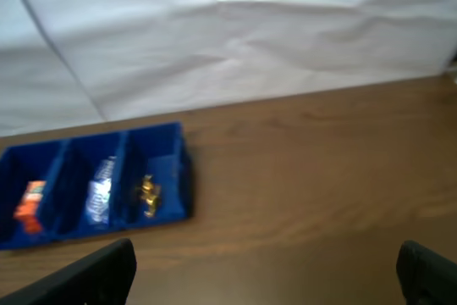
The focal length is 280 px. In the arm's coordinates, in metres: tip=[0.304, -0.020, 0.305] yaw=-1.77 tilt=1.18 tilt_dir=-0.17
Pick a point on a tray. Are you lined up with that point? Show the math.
Tray: pixel (181, 182)
Where the gripper would land if lowered straight down: below the image
Error right in the image ≈ -0.156 m
Error up in the image ≈ 0.197 m
Image right, in the arm's axes = (cos(yaw), sin(yaw)) = (cos(-1.77), sin(-1.77)) = (-0.198, -0.980)
Image up, in the arm's axes = (-sin(yaw), cos(yaw)) = (0.980, -0.198)
Move = error right × image right + error up × image up = -0.156 × (-0.198, -0.980) + 0.197 × (0.980, -0.198) = (0.224, 0.114) m
Target = tip + move = (0.304, -0.020) + (0.224, 0.114) = (0.528, 0.094) m
Length of the move = √(0.224² + 0.114²) = 0.251 m
Lined up (within 0.02 m)? 0.251 ≥ 0.02, so no
